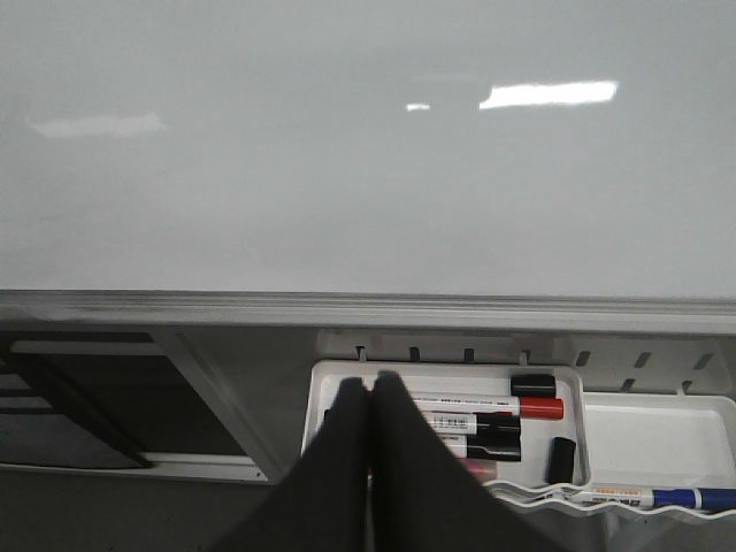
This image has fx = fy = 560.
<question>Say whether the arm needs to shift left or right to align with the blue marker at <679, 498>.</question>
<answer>Right.</answer>
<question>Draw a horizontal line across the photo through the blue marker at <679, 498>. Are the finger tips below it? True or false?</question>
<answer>False.</answer>
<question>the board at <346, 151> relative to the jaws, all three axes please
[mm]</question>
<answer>Left: 11 millimeters, then up: 26 millimeters, then forward: 177 millimeters.</answer>
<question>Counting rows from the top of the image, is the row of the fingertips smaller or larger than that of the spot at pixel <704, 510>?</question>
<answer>Smaller.</answer>
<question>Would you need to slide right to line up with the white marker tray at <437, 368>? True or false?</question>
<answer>True.</answer>
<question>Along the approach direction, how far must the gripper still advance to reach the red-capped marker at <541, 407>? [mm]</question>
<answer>240 millimeters.</answer>
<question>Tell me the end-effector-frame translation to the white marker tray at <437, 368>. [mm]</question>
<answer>Right: 52 millimeters, then down: 151 millimeters, then forward: 268 millimeters.</answer>
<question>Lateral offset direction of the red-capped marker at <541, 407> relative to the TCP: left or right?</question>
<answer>Right.</answer>
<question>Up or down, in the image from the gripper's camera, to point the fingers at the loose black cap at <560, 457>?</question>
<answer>Down.</answer>
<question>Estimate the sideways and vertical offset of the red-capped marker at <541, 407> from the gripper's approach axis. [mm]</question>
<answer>Right: 122 millimeters, then down: 166 millimeters.</answer>
